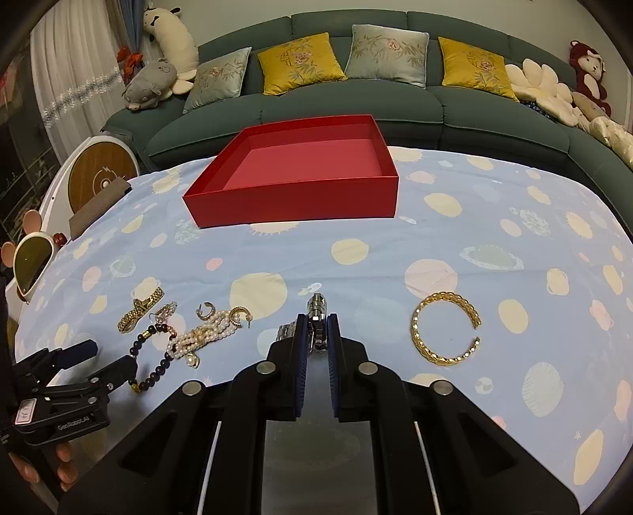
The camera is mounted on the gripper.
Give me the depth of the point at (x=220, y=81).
1024 millimeters.
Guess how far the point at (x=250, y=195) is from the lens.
243 millimeters.
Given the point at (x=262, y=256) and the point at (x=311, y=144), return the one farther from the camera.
The point at (x=311, y=144).
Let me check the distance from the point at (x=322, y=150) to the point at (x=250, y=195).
204 millimeters.
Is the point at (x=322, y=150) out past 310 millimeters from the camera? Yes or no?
Yes.
